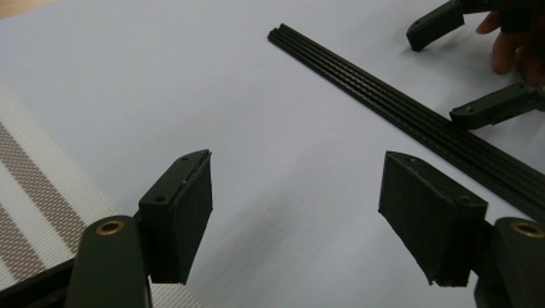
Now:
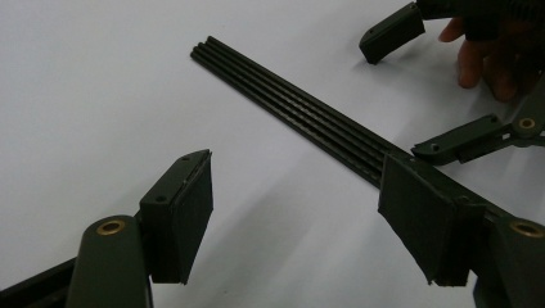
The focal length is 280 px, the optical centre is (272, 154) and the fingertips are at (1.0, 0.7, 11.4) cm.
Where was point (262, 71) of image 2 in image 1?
[325, 51]
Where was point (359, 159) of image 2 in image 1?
[405, 120]
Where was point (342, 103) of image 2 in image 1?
[390, 79]
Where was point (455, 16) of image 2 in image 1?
[493, 9]
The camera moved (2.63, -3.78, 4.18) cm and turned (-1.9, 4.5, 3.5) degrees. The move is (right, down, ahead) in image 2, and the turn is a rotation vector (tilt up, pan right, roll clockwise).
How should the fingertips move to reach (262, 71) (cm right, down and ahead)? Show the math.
Same point in image 1: (325, 51)
Lens distortion: small
Corrected for the turn = (325, 51) rotated by (1.9, -4.5, -3.5) degrees = (296, 39)
Parallax in x = 296 − 262 = 34 px
Pixels from centre = 296 − 272 = 24 px
Depth = (focal length × move right − pixels from centre × move ahead) / parallax = (280 × 2.63 − 24 × 4.18) / 34 = (736.4 − 100.32) / 34 = 636.08 / 34 = 18.7 cm
Right of the camera = (x − centre x) × depth / focal length = (262 − 272) × 18.7 / 280 = -0.7 cm
Down from the camera = (y − centre y) × depth / focal length = (71 − 154) × 18.7 / 280 = -5.5 cm
From the fingertips = (right, down, depth) − fingertips = (-0.7, -5.5, 18.7) − (1.0, 0.7, 11.4) = (-1.7, -6.2, 7.3) cm
Between the fingers? no
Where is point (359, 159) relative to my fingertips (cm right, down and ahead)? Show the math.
Same point in image 1: (405, 120)
Lens distortion: small
Corrected for the turn = (405, 120) rotated by (1.9, -4.5, -3.5) degrees = (377, 105)
Parallax in y = 105 − 159 = -54 px
Pixels from centre = 105 − 154 = -49 px
Depth = (focal length × move down − pixels from centre × move ahead) / parallax = (280 × (-3.78) − (-49) × 4.18) / (-54) = (-1058.4 − (-204.82)) / (-54) = -853.58 / (-54) = 15.8 cm
Right of the camera = (x − centre x) × depth / focal length = (359 − 272) × 15.8 / 280 = 4.9 cm
Down from the camera = (y − centre y) × depth / focal length = (159 − 154) × 15.8 / 280 = 0.3 cm
From the fingertips = (right, down, depth) − fingertips = (4.9, 0.3, 15.8) − (1.0, 0.7, 11.4) = (3.9, -0.4, 4.4) cm
Between the fingers? no
